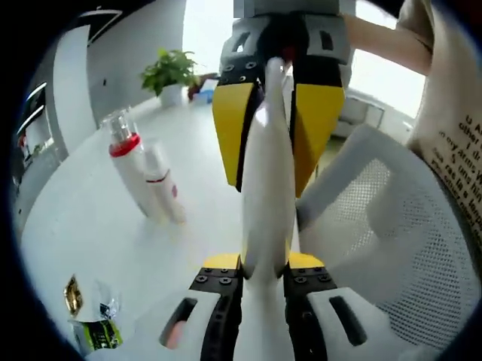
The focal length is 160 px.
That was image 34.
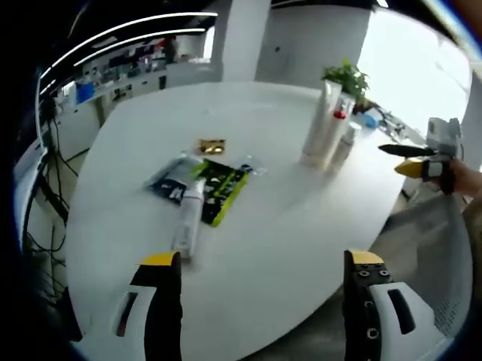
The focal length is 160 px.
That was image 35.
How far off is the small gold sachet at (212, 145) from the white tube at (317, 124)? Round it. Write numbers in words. Twenty-three centimetres.
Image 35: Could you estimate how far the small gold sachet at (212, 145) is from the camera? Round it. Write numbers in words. Thirty-four centimetres.
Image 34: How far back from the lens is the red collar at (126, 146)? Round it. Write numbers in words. Thirteen centimetres.
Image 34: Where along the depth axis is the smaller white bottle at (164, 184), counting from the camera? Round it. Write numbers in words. Sixteen centimetres.
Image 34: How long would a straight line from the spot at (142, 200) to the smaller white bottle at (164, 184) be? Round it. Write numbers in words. Five centimetres.
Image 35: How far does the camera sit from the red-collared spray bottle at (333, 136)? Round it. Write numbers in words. Thirty centimetres.
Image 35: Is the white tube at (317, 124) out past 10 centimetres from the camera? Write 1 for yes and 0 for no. 1
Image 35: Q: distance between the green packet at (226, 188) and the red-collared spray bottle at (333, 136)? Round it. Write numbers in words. Twenty-four centimetres.
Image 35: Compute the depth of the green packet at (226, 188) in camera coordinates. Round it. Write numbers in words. Twenty-six centimetres.
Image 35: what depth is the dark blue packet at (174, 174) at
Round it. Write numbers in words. Twenty-six centimetres.
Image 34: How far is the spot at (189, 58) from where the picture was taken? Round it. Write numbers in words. Sixty-three centimetres.
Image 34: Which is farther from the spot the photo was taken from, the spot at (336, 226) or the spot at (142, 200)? The spot at (336, 226).
